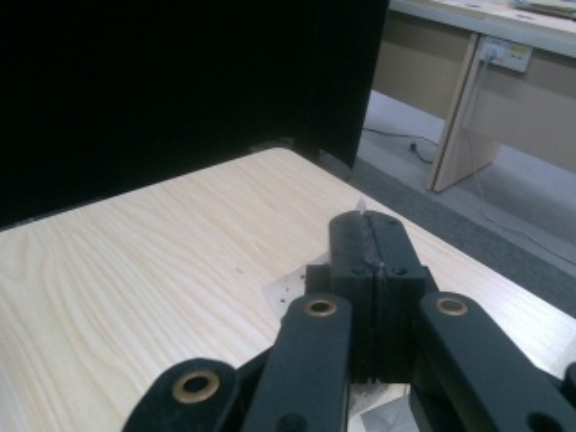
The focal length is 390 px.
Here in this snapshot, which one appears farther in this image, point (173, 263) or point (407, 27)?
point (407, 27)

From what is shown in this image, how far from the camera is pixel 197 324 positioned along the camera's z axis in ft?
1.087

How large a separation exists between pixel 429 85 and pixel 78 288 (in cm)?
151.5

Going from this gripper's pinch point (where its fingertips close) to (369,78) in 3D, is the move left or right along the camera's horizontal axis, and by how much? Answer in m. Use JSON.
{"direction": "right", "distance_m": 0.235}

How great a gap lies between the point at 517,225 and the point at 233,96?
129.8 cm

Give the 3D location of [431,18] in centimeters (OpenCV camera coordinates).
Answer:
(52.9, -72.9, 139.4)

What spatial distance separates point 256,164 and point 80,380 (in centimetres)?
33.8

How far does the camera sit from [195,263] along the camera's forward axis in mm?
388

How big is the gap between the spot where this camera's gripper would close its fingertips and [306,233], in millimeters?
323

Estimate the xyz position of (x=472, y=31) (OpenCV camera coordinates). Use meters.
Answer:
(0.645, -0.646, 1.306)

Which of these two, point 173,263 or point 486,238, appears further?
point 486,238

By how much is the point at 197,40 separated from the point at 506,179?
65.28 inches

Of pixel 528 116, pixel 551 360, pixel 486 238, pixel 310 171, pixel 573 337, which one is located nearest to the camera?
pixel 551 360

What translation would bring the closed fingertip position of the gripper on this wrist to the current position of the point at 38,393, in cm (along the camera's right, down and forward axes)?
(-18.9, 11.5, 17.2)

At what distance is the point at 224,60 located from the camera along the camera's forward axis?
0.844m

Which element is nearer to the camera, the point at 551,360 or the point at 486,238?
the point at 551,360

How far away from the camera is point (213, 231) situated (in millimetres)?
429

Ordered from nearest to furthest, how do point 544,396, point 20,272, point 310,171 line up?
1. point 544,396
2. point 20,272
3. point 310,171

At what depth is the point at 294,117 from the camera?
1055 millimetres

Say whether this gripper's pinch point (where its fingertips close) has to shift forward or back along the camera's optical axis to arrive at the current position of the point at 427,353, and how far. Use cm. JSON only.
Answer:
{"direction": "back", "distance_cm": 4.4}

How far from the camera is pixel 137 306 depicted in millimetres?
345

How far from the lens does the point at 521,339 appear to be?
326 mm

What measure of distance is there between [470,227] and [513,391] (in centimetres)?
164.4

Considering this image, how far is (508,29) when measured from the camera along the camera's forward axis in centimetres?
121.6

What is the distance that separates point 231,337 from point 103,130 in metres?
0.577

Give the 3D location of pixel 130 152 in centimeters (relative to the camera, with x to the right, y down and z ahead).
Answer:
(-30.8, -12.6, 80.3)

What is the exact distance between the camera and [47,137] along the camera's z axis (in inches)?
27.38
